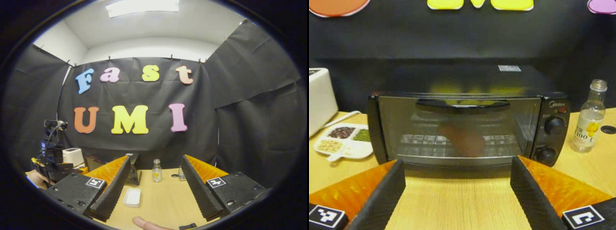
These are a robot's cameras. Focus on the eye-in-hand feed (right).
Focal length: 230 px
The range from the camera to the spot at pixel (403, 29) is 60.7 centimetres.
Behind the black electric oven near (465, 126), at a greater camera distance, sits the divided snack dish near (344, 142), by 11.2 centimetres.
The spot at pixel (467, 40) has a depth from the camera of 64.6 centimetres.
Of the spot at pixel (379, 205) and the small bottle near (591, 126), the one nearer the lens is the spot at pixel (379, 205).
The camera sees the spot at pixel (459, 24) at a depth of 62.3 centimetres.
